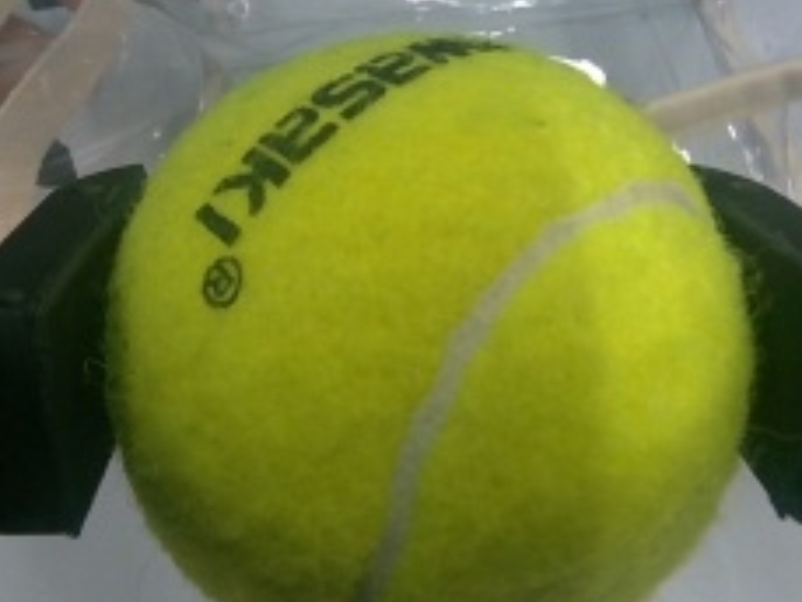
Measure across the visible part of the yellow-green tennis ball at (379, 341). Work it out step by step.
Real size ~ 6.3 cm
Edges: (110, 341), (747, 341)
Size in the image = 747 - 110 = 637 px
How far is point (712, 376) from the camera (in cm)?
6.8
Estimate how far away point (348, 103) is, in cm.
7.5
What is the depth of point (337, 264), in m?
0.07
